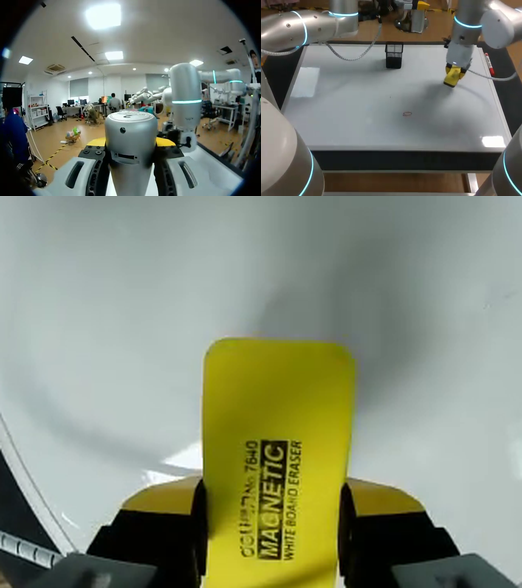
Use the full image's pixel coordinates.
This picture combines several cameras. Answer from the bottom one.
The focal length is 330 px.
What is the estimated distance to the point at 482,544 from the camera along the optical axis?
0.617 feet

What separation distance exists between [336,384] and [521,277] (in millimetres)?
189

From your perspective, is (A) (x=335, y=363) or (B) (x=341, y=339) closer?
(A) (x=335, y=363)

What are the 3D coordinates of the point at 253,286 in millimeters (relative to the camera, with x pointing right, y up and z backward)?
(-4, 57, -170)

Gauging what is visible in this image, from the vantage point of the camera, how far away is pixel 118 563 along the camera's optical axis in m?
0.059

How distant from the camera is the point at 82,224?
0.167 meters

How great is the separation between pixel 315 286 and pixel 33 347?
0.184 m

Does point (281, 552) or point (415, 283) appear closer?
point (281, 552)

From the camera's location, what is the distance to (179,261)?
0.556 ft

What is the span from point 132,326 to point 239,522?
129 millimetres

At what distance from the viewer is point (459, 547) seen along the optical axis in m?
0.188

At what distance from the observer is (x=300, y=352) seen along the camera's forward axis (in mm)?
95

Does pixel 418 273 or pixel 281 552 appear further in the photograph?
pixel 418 273

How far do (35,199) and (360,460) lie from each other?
28.4cm

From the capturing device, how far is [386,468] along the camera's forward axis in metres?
0.181

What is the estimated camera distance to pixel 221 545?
9.6cm

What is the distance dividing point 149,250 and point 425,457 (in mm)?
206

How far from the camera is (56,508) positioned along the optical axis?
0.189 m

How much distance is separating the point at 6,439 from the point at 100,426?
0.090m

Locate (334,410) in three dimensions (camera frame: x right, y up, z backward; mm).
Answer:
(21, -6, -95)

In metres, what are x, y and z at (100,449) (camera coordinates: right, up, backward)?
(-0.099, -0.038, -0.183)
